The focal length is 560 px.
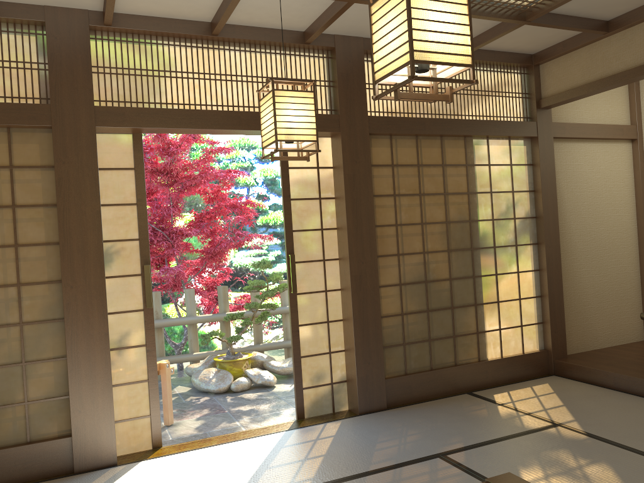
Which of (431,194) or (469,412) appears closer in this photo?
(469,412)

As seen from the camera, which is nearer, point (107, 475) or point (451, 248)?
point (107, 475)

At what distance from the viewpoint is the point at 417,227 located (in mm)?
4753

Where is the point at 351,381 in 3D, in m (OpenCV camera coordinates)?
(0.24, 1.12, 4.46)

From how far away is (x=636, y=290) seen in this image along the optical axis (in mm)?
5782

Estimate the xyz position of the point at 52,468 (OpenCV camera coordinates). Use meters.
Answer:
(-1.71, 1.44, 3.54)

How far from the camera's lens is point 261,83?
4.23m

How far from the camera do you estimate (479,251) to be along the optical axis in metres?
5.01

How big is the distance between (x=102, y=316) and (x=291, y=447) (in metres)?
1.52

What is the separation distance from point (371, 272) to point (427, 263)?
601 millimetres

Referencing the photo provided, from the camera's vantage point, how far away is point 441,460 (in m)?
3.39

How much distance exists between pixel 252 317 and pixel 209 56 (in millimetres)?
3141

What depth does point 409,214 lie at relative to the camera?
4.72 metres

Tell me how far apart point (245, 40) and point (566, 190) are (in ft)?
11.1

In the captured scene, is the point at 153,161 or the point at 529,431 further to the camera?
the point at 153,161

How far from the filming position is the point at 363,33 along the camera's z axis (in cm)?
439

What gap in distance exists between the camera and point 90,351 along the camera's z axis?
361 cm

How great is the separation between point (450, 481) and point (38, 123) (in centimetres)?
328

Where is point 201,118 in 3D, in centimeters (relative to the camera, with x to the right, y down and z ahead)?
(-85, -87, 395)

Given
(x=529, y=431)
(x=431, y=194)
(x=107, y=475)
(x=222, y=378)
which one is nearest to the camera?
(x=107, y=475)

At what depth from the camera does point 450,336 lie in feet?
15.9

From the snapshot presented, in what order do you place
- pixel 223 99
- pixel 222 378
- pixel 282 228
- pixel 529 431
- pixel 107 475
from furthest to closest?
pixel 282 228
pixel 222 378
pixel 223 99
pixel 529 431
pixel 107 475

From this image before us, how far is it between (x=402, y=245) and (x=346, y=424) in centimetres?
151
